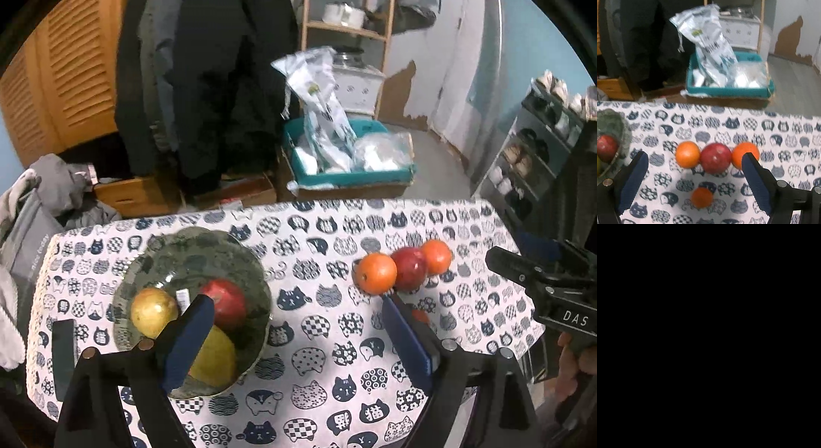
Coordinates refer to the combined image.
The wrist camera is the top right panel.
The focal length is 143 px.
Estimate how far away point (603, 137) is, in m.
0.318
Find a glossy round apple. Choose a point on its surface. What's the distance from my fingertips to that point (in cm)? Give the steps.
Where the fingertips would meet: at (695, 156), depth ≈ 12.9 cm
Glossy round apple: at (715, 157), depth ≈ 27.8 cm
Ahead = object depth − fingertip depth = 27.8 − 12.9 = 14.9 cm
Right of the fingertips ≈ 4.2 cm
Down from the fingertips ≈ 4.6 cm
Total distance = √(ahead² + right² + down²) = √(14.9² + 4.2² + 4.6²) = 16.1 cm
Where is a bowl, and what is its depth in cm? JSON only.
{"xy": [608, 115], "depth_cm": 43.3}
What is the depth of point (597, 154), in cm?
29.9
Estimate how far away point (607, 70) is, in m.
0.658
